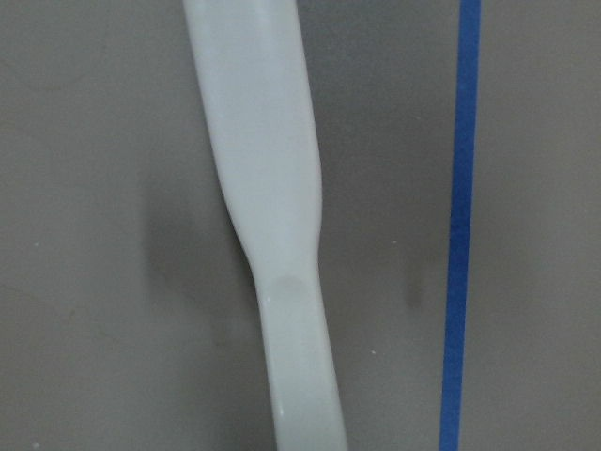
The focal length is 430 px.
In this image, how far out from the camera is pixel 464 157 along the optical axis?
0.681 feet

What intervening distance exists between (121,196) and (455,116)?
0.535ft

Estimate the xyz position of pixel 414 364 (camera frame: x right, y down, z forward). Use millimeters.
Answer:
(56, 70, 217)

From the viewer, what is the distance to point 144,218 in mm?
208

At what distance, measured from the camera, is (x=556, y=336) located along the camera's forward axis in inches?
8.56

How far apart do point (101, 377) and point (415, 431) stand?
0.524 ft

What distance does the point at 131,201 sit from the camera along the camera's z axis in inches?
8.14

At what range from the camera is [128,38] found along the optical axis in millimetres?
199

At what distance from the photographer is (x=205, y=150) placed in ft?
0.67

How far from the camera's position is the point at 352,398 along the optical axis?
0.22 m

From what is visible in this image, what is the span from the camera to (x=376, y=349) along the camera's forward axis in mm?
216

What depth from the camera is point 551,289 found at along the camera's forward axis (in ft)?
0.70

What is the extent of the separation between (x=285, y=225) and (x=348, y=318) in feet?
0.21

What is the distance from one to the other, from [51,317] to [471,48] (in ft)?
0.78

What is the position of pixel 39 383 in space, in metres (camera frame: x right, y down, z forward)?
(-0.130, 0.079, 0.215)

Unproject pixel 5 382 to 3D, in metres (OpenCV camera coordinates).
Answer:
(-0.147, 0.079, 0.214)

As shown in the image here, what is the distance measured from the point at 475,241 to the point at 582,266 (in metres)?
0.06

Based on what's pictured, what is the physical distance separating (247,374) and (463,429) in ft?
0.37
